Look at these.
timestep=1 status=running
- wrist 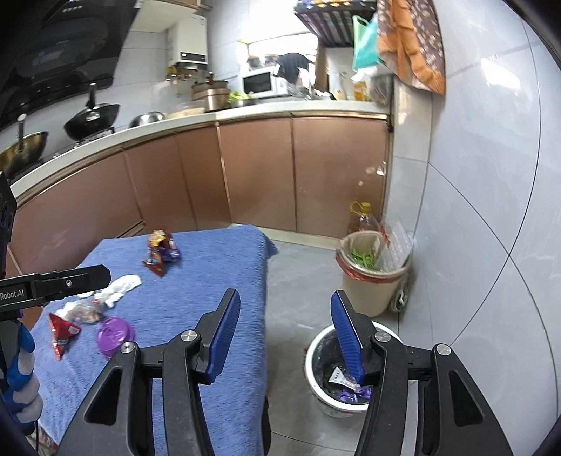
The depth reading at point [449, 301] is 36 cm.
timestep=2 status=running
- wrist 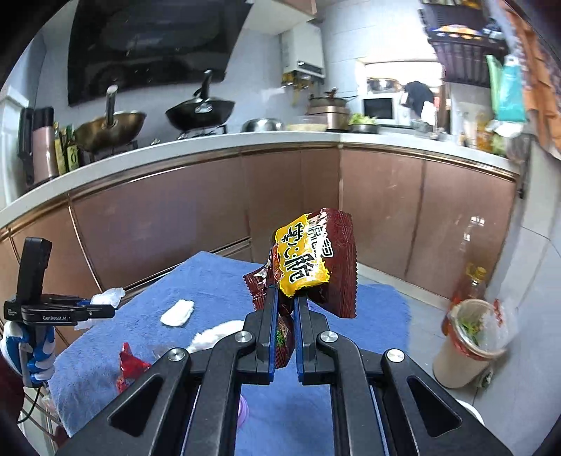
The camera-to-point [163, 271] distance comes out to 61 cm.
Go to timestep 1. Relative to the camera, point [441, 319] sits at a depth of 37 cm.
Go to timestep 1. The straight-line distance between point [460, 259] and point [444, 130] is 38 cm.
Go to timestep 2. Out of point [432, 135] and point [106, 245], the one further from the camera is point [432, 135].
